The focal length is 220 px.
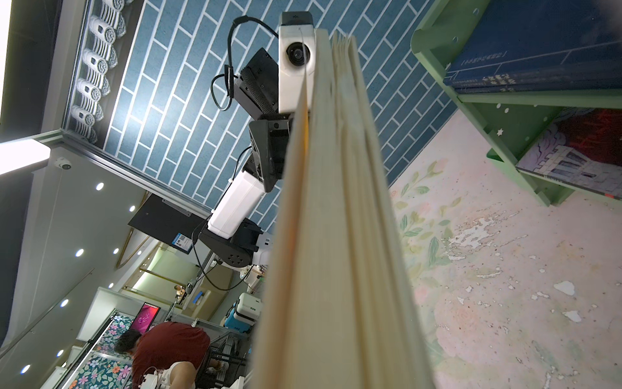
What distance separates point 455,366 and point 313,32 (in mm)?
492

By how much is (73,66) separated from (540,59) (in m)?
0.935

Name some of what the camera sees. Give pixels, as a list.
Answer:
- red-and-grey book (579, 148)

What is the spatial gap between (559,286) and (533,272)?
0.033 m

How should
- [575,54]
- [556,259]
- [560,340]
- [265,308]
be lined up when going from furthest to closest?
[556,259] → [560,340] → [575,54] → [265,308]

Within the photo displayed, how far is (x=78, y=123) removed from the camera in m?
0.638

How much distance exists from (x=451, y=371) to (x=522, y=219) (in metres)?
0.278

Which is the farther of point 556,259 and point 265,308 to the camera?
point 556,259

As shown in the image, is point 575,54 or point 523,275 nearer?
point 575,54

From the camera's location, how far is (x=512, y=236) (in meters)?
0.391

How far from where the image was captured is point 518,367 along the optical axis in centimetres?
31.0

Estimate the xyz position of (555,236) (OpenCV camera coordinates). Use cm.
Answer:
(37.6, 4.7, 34.4)

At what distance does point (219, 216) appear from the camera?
0.396 metres

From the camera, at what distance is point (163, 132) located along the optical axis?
66.6cm

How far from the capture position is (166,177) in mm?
731

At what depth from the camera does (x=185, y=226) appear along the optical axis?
856 millimetres

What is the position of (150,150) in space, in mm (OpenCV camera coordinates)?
(-519, -156, 687)

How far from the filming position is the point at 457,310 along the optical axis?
407mm
